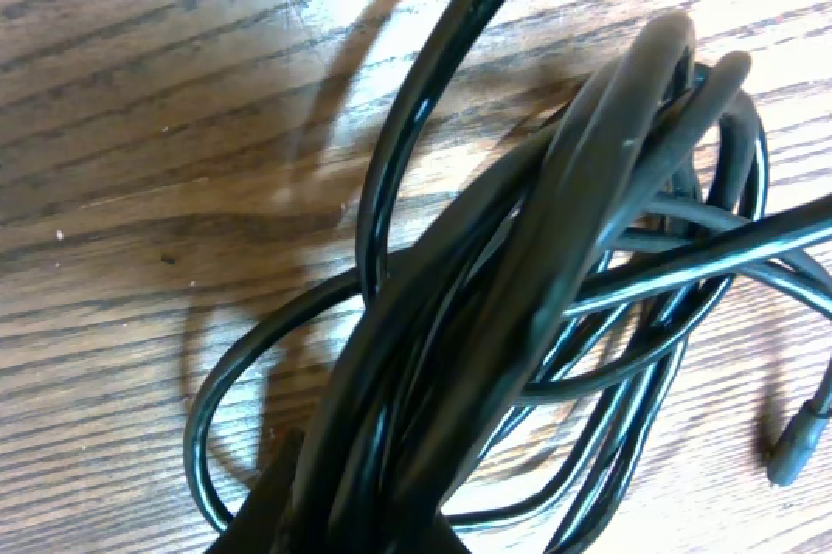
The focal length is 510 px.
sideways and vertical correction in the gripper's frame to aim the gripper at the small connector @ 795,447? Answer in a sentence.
The sideways and vertical offset from the gripper's axis to the small connector @ 795,447 is 5.5 in to the right and 1.7 in down.

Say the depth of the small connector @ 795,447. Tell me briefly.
Close to 6.1 in.

